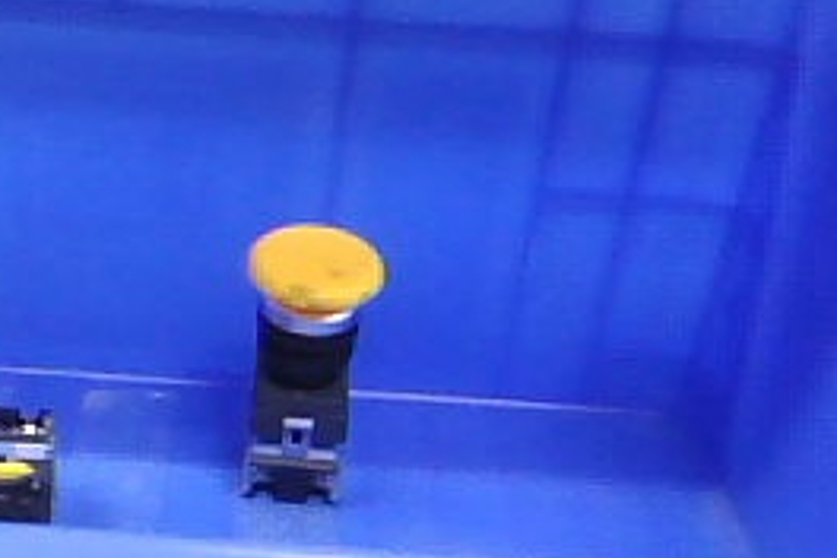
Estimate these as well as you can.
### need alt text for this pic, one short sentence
A mushroom-shaped part with a yellow-orange top stands upright in a blue bin, with part of another item at the left edge.

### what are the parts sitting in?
They're sitting in what looks like a smooth blue bin.

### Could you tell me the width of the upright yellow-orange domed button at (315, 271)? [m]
That'd be about 0.037 m.

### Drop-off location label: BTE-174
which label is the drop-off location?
The drop-off location is labelled BTE-174.

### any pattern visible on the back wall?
Darker blue lines, roughly grid-like

